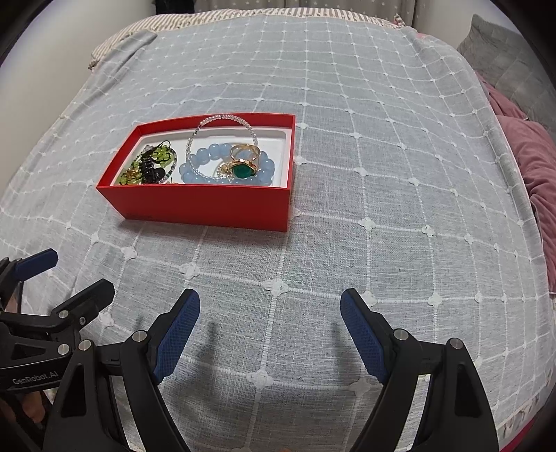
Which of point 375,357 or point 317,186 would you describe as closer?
point 375,357

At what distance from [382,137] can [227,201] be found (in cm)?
26.8

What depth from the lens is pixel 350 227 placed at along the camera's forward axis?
0.653 feet

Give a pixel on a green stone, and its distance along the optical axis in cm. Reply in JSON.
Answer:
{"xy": [243, 167], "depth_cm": 16.8}

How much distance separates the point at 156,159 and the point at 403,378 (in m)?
0.256

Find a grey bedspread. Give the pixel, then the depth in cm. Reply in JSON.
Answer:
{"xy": [382, 173], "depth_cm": 23.7}

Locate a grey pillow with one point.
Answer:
(511, 66)

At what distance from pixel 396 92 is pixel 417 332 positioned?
535 millimetres

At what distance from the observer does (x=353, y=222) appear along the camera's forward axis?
202 millimetres

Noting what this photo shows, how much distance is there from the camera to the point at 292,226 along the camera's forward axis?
20.2 cm

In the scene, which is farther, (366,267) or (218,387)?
(366,267)

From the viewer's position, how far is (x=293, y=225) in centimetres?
20.2

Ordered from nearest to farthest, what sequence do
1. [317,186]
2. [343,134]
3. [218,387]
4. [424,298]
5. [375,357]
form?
[375,357]
[218,387]
[424,298]
[317,186]
[343,134]

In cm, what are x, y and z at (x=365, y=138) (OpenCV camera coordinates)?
(13.9, -14.1, 27.2)

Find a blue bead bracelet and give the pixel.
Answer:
(205, 154)

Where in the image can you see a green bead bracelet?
(161,156)

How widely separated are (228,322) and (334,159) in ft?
0.719

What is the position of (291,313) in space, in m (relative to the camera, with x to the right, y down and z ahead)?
(0.016, 0.063, 0.161)

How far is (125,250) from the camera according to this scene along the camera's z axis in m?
0.189

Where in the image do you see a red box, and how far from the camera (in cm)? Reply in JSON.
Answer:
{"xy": [208, 205], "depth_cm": 17.2}

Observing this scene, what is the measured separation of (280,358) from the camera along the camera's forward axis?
0.142 metres

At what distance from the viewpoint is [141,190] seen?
159mm

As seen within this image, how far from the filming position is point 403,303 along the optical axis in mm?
159
